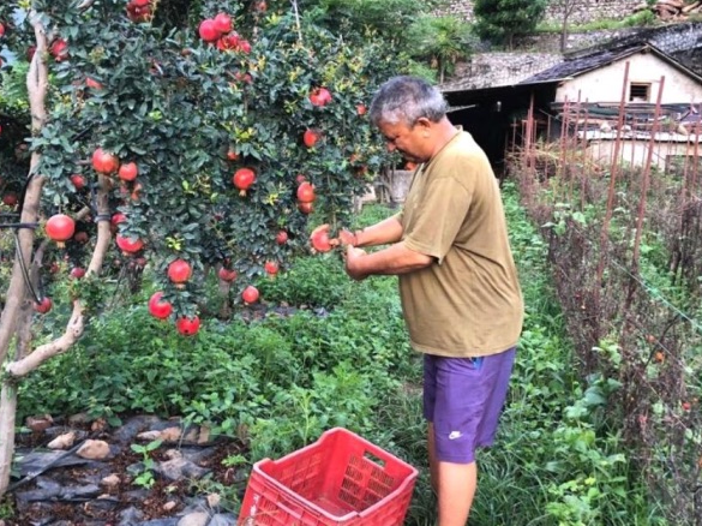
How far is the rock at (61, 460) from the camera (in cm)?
309.0
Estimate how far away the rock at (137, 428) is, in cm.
350.0
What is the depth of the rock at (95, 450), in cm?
321.5
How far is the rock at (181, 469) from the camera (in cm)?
311.5
